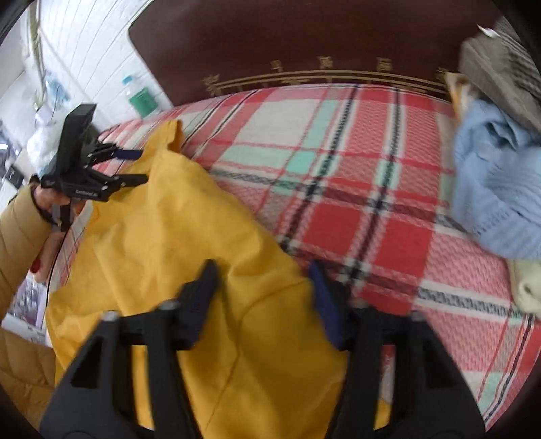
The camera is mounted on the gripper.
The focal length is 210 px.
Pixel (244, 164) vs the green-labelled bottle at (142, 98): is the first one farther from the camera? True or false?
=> false
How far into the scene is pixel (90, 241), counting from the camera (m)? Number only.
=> 0.229
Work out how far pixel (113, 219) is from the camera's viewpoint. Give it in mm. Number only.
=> 227
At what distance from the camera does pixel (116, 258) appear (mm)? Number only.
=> 175
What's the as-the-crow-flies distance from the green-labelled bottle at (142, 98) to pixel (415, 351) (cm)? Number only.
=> 63.4
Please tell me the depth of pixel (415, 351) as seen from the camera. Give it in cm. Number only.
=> 4.5
